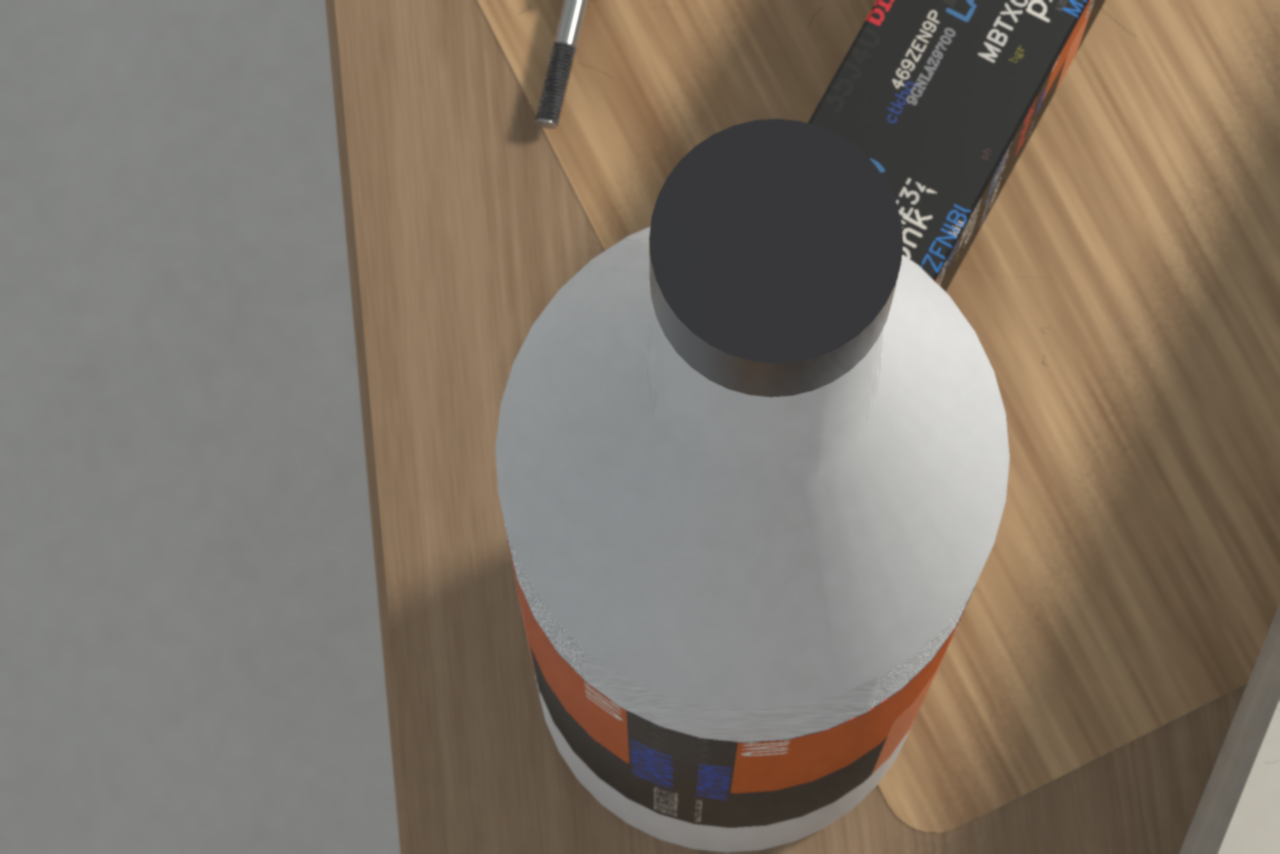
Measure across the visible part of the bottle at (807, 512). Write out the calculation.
Real size ≈ 7.5 cm
Endpoints: (509, 377), (973, 588)
Size in the image = sqrt((973 - 509)^2 + (588 - 377)^2) = 510 px
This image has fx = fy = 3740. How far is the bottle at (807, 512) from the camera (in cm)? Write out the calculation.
Depth = focal length * real size / size in the image = 3740 * 7.5 / 510 = 55.0 cm
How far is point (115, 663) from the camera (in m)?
1.60
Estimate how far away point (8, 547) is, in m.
1.62
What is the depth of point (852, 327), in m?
0.44
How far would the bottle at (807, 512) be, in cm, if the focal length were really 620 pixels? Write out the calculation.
Depth = focal length * real size / size in the image = 620 * 7.5 / 510 = 9.1 cm
